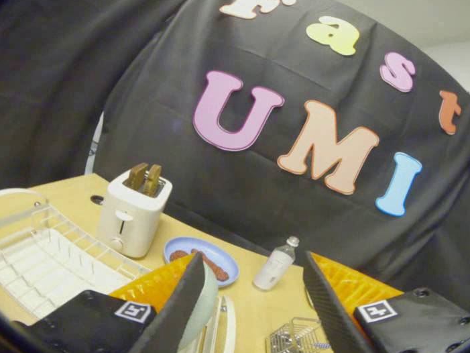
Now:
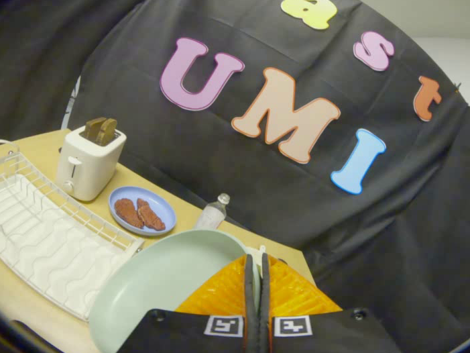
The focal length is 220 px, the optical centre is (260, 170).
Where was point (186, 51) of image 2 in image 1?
[218, 86]
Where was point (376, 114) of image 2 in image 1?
[409, 135]
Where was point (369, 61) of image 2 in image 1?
[396, 83]
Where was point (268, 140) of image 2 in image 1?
[315, 175]
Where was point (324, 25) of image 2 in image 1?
[351, 50]
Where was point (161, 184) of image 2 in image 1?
[209, 231]
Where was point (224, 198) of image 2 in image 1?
[293, 241]
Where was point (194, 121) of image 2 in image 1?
[235, 162]
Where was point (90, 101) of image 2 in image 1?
[117, 142]
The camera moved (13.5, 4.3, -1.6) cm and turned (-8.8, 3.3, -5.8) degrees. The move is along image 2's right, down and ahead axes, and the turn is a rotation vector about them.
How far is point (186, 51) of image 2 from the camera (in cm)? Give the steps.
In image 1: (218, 86)
Lens distortion: too large to triangulate
Depth by eye ≈ 71.1 cm
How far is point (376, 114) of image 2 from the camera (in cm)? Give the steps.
In image 1: (409, 135)
Lens distortion: too large to triangulate
Depth by eye ≈ 81.9 cm
